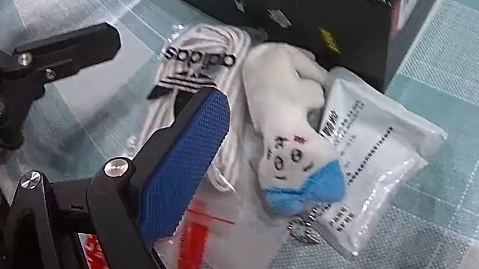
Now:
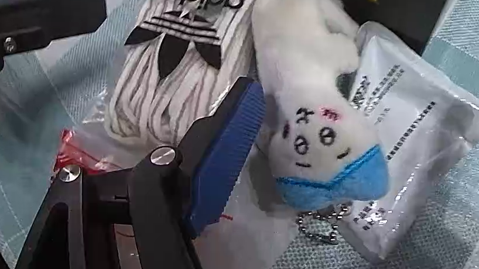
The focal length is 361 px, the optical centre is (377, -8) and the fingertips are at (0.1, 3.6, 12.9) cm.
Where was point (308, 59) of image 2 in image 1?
[284, 100]
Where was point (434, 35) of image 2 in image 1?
[397, 72]
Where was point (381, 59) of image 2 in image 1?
[345, 97]
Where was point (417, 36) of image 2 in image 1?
[375, 75]
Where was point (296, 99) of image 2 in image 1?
[275, 130]
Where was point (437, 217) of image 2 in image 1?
[402, 221]
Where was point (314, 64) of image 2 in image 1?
[288, 104]
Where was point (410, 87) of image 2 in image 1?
[371, 116]
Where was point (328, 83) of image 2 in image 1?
[299, 117]
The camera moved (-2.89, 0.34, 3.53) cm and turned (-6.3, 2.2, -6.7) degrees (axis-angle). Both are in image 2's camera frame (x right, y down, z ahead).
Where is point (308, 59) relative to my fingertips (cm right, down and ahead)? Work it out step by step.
Match in image 1: (284, 100)
Lens distortion: too large to triangulate
Depth ≈ 12.0 cm
Right of the camera = (x − centre x) × depth / focal length = (308 − 377) × 12.0 / 361 = -2.3 cm
Down from the camera = (y − centre y) × depth / focal length = (59 − (-8)) × 12.0 / 361 = 2.2 cm
Offset = (right, down, depth) − fingertips = (-2.3, 2.2, 12.0) − (0.1, 3.6, 12.9) = (-2.4, -1.4, -0.9) cm
Between the fingers? maybe
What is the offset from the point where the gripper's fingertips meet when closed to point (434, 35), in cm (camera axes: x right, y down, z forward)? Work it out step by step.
Match in image 1: (397, 72)
Lens distortion: small
Without the rotation = (397, 72) rotated by (6.3, -2.2, 6.7) degrees = (376, 32)
Parallax in x = 376 − 434 = -58 px
Pixels from centre = 376 − 377 = -1 px
Depth = (focal length × move right − pixels from centre × move ahead) / parallax = (361 × (-2.89) − (-1) × 3.53) / (-58) = (-1043.29 − (-3.53)) / (-58) = -1039.76 / (-58) = 17.9 cm
Right of the camera = (x − centre x) × depth / focal length = (434 − 377) × 17.9 / 361 = 2.8 cm
Down from the camera = (y − centre y) × depth / focal length = (35 − (-8)) × 17.9 / 361 = 2.1 cm
Offset = (right, down, depth) − fingertips = (2.8, 2.1, 17.9) − (0.1, 3.6, 12.9) = (2.7, -1.5, 5.0) cm
Between the fingers? no
